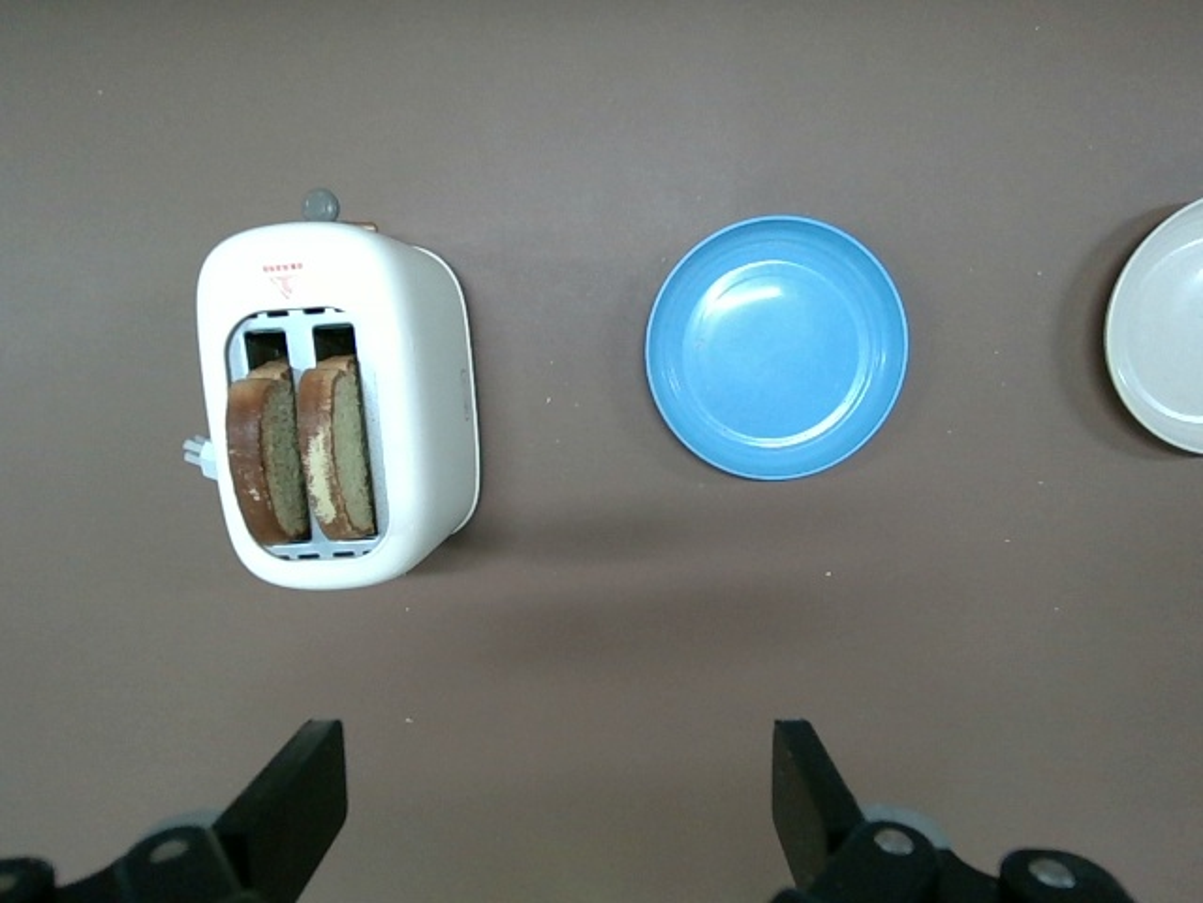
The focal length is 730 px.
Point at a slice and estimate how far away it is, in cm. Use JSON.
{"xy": [260, 412], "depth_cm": 38.9}
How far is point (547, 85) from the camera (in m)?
0.547
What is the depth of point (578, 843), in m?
0.638
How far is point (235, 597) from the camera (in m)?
0.614
